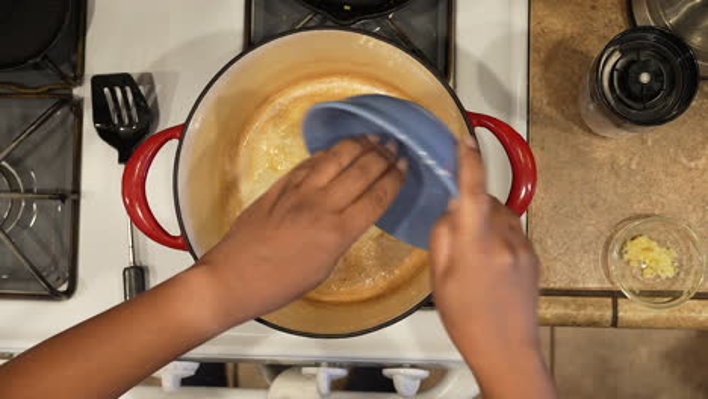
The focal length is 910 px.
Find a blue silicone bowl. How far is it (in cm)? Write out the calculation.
Location: (412, 147)
Opposite edges: (344, 100), (447, 207)
Apparent size = √((447 − 344)² + (207 − 100)²) = 149 px
Physical size ≈ 11.3 cm
Distance = focal length × physical size ÷ apparent size = 910 × 11.3 ÷ 149 = 69.0 cm
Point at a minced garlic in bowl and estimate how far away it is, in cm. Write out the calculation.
Location: (654, 260)
Opposite edges: (605, 242), (702, 280)
Apparent size = √((702 − 605)² + (280 − 242)²) = 104 px
Physical size ≈ 9.8 cm
Distance = focal length × physical size ÷ apparent size = 910 × 9.8 ÷ 104 = 85.8 cm
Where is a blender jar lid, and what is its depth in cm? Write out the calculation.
Location: (646, 76)
Opposite edges: (593, 71), (698, 82)
Apparent size = √((698 − 593)² + (82 − 71)²) = 106 px
Physical size ≈ 9.2 cm
Distance = focal length × physical size ÷ apparent size = 910 × 9.2 ÷ 106 = 79.0 cm
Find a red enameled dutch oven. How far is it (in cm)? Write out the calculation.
Location: (253, 111)
Opposite edges: (135, 153), (534, 171)
Apparent size = √((534 − 135)² + (171 − 153)²) = 399 px
Physical size ≈ 36.3 cm
Distance = focal length × physical size ÷ apparent size = 910 × 36.3 ÷ 399 = 82.8 cm
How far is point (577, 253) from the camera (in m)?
0.863
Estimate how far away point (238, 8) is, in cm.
86.9
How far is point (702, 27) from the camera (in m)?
0.850
